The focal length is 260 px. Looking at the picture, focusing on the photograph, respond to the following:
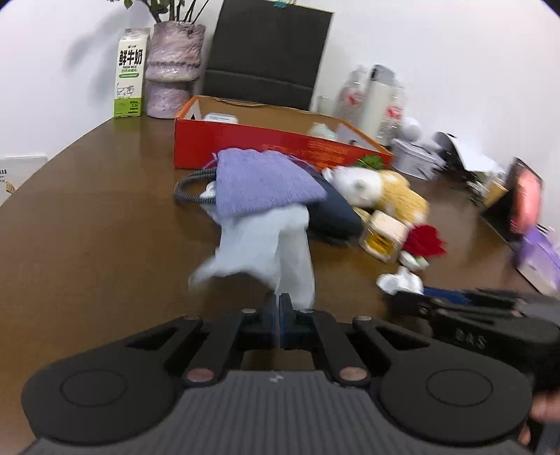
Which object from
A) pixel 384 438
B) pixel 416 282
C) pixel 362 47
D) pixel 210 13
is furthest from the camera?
pixel 362 47

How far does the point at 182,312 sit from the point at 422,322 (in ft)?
0.663

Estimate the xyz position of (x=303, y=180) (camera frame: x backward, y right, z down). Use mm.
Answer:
(-247, 24, -51)

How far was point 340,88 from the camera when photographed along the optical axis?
0.640m

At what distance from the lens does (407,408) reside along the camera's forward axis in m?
0.043

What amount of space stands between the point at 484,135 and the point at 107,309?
3.857 ft

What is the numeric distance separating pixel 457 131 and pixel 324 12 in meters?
0.633

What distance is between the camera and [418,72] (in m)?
0.606

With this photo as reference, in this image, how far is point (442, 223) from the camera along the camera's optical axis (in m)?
0.395

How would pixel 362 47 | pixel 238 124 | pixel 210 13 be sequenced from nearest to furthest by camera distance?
pixel 238 124 → pixel 210 13 → pixel 362 47

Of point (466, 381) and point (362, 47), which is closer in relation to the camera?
point (466, 381)

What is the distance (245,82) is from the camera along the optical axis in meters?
0.514

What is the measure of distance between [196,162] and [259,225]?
0.185m

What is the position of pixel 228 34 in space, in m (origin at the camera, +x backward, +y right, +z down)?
(-0.442, -0.109, -0.436)

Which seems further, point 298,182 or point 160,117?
point 160,117

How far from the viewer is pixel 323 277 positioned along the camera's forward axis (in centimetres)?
22.6

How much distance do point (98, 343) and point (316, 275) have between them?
0.181 m

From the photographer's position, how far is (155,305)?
0.167 meters

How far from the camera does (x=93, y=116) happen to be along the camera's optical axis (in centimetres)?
57.4

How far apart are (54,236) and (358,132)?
20.46 inches

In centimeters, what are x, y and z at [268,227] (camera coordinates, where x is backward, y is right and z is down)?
(-20.2, -0.7, -0.5)

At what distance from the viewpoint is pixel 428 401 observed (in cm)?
4.3

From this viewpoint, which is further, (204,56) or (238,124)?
(204,56)
